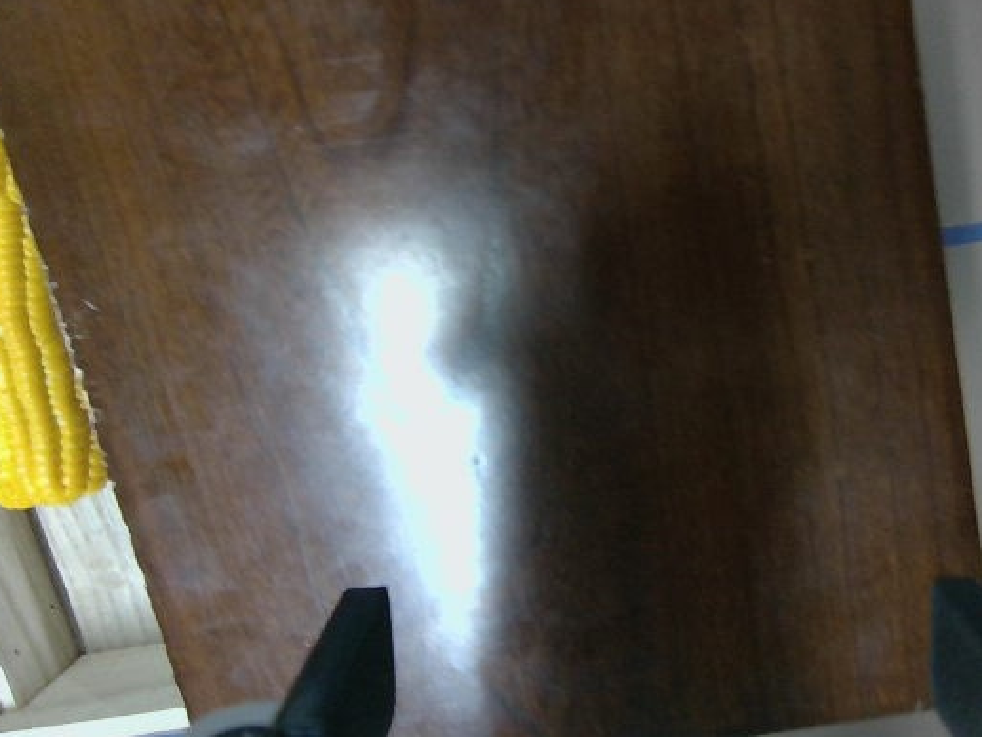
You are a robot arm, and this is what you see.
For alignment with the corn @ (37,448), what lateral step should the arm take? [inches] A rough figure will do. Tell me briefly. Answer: Lining my fingers up with the corn @ (37,448) takes a sideways move of 8 inches left.
